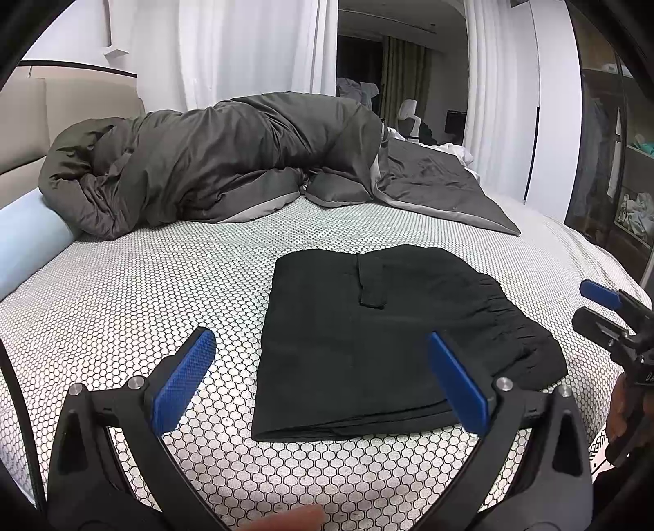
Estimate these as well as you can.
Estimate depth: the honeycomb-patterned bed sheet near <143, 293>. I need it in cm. About 31.5 centimeters
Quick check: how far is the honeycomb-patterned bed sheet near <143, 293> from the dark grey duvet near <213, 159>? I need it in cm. About 37.6 centimeters
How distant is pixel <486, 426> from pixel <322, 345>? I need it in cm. About 17.8 centimeters
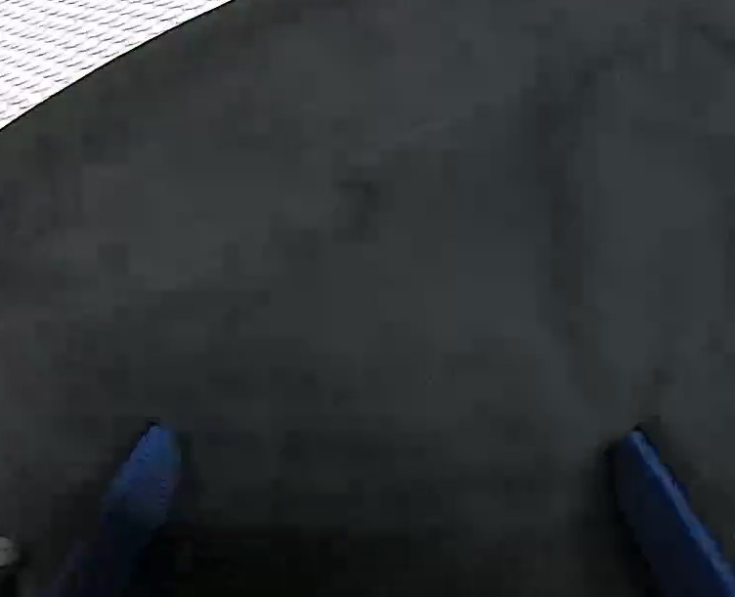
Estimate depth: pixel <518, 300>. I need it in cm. About 13.1 centimeters
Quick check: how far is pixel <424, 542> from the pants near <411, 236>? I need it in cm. About 6.8 centimeters
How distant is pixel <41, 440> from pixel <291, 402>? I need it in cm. About 6.0 centimeters
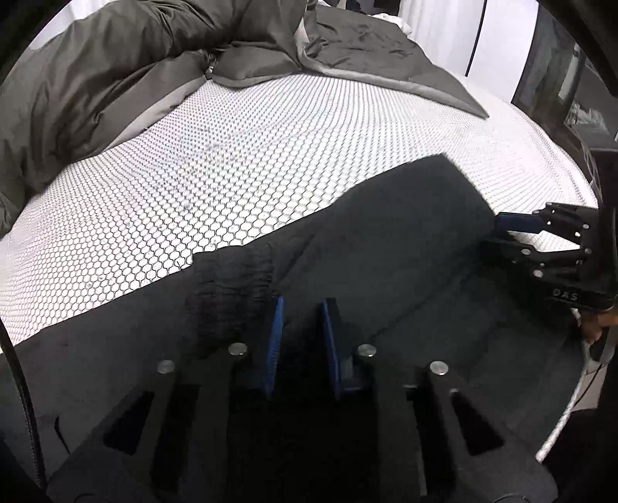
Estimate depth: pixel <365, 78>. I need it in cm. About 39.1 centimeters
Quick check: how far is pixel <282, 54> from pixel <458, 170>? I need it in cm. About 42.6 centimeters
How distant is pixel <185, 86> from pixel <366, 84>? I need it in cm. About 36.0 centimeters
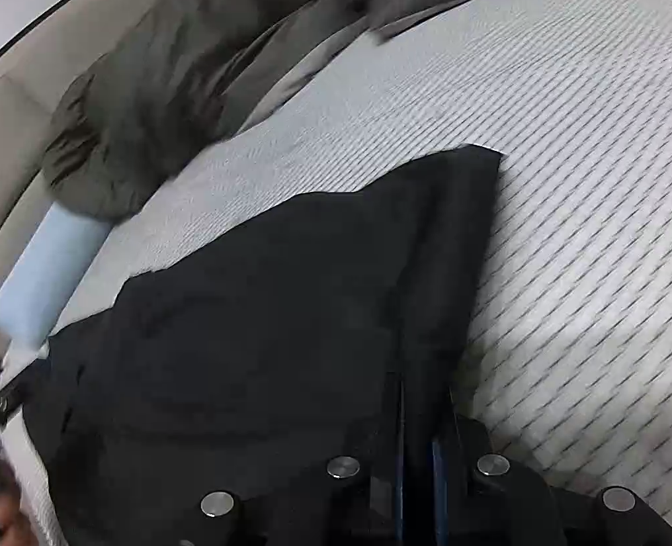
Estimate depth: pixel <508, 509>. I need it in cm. About 5.9 centimeters
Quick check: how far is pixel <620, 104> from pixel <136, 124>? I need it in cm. About 71.4 centimeters
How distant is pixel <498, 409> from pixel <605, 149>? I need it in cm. About 14.1 centimeters
